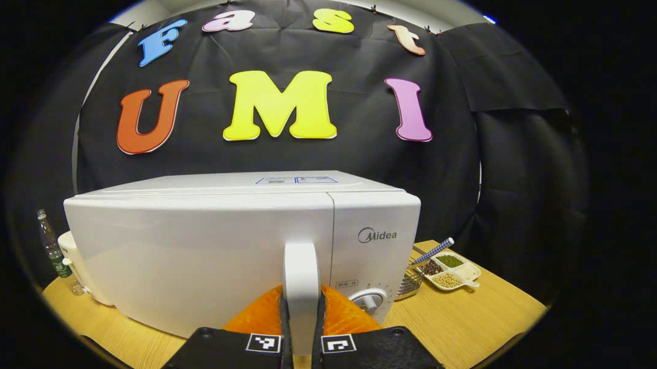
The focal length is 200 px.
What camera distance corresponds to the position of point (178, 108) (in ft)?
1.443

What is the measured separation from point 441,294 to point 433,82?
33.52 inches

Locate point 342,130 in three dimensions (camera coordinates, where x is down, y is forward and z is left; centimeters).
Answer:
(-19.1, 59.1, -4.8)

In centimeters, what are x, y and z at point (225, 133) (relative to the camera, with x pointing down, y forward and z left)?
(-17.6, 49.9, 29.6)

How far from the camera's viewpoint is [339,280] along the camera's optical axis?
131mm

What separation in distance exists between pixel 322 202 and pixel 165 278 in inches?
6.20

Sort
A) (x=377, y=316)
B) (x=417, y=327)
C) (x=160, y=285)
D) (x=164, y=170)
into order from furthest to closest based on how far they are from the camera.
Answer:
(x=164, y=170)
(x=417, y=327)
(x=377, y=316)
(x=160, y=285)

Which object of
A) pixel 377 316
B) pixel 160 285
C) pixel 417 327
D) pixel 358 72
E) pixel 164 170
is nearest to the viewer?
pixel 160 285

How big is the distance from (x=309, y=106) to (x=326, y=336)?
0.623m

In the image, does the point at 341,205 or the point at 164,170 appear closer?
the point at 341,205

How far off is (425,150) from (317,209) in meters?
0.659

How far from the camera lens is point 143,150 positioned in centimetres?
40.0

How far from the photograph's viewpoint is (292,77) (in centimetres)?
55.3

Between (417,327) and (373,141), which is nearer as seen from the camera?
(417,327)

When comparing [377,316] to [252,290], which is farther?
[377,316]

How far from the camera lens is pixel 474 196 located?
709 millimetres

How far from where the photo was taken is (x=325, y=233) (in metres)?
0.125

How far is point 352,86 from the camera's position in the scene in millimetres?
601

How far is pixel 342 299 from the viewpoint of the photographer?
0.353ft

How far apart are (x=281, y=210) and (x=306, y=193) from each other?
2.2 centimetres

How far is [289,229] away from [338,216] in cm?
3.3

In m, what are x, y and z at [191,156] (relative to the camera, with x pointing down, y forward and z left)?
(-0.103, 0.468, 0.399)

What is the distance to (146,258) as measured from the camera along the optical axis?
9.9cm
